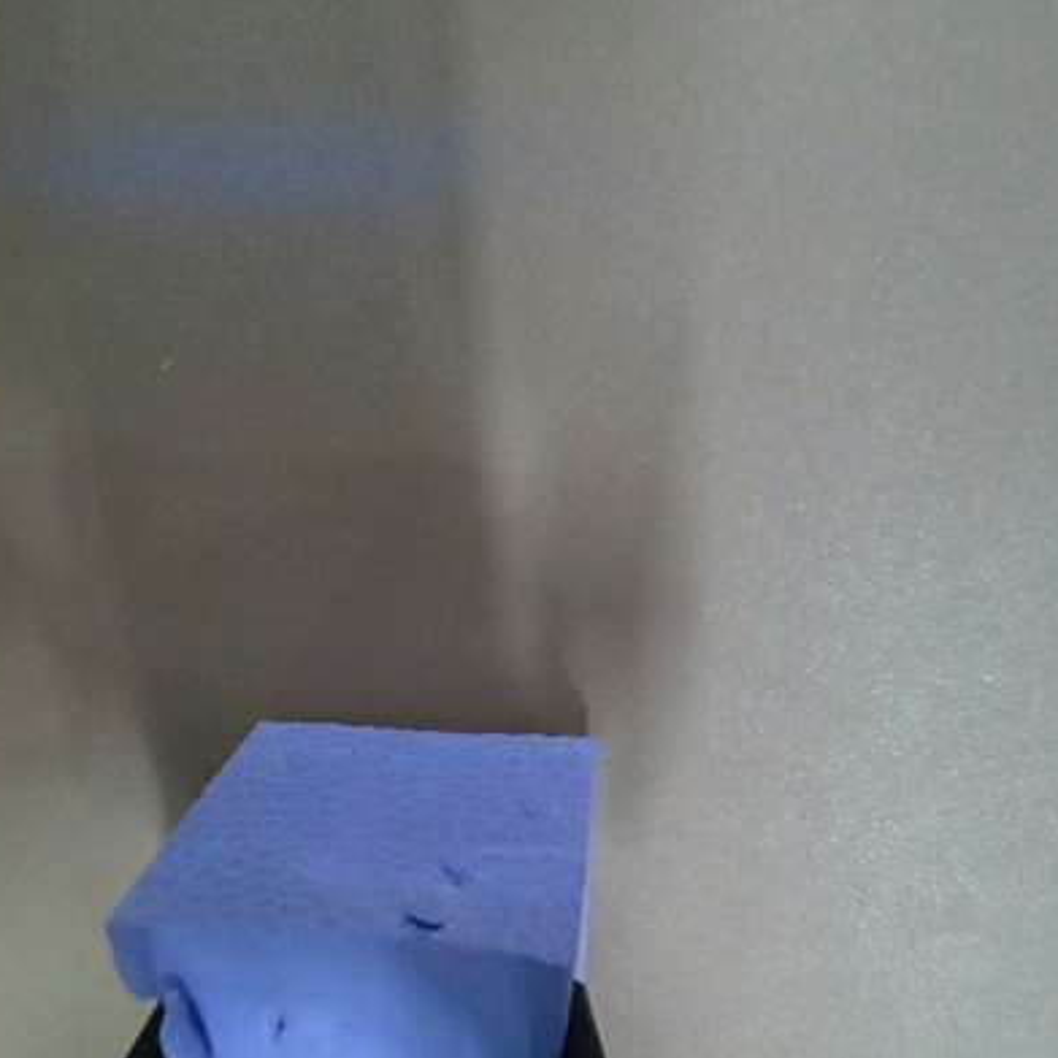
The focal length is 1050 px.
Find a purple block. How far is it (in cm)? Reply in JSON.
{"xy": [350, 932], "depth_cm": 12.6}
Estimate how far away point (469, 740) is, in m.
0.175
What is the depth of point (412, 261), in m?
0.158
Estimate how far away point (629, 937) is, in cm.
18.9
